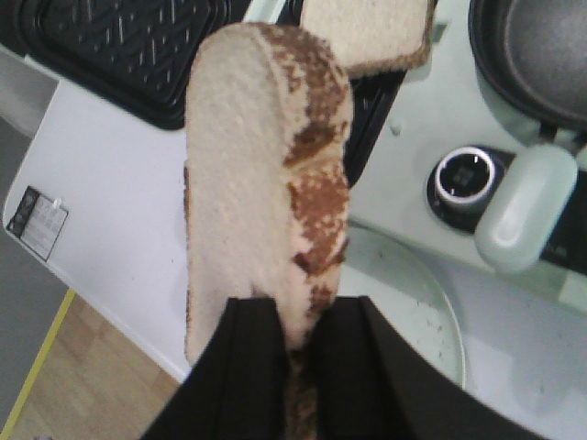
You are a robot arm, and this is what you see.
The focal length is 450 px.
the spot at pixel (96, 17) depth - 0.336 metres
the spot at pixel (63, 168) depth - 0.620 metres
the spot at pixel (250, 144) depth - 0.105 metres
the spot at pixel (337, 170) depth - 0.099 metres
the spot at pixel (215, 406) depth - 0.075 metres
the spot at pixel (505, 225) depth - 0.218 metres
